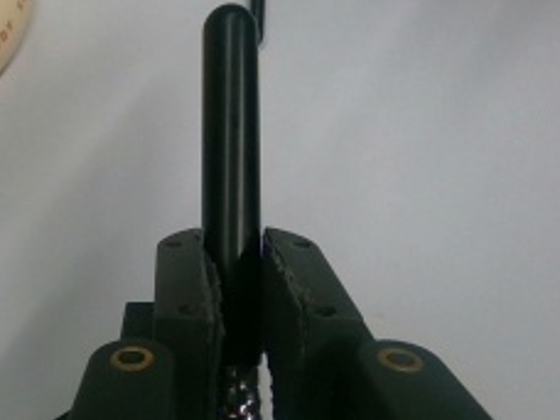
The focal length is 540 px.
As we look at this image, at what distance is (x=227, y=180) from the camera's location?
3.55 inches

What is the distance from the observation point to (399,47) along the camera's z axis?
21.7 centimetres

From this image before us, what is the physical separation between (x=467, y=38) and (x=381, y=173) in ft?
0.22

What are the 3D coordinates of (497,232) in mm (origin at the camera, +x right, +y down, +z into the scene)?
(74, 8, 200)

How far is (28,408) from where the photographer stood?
0.497 feet

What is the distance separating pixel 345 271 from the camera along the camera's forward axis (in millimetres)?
185

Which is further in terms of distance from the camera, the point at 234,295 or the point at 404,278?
the point at 404,278

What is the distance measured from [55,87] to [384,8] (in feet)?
0.43

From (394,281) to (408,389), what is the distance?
0.410 feet

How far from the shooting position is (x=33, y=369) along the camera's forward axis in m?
0.16

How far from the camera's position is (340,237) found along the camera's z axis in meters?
0.19

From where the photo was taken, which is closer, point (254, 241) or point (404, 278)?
point (254, 241)

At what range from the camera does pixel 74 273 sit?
0.17 meters

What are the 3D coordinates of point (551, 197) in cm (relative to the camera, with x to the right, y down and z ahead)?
(9.4, -0.4, 20.8)

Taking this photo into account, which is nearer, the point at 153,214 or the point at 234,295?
the point at 234,295

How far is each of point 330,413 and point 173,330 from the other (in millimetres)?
25

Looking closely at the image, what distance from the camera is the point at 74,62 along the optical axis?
0.19m
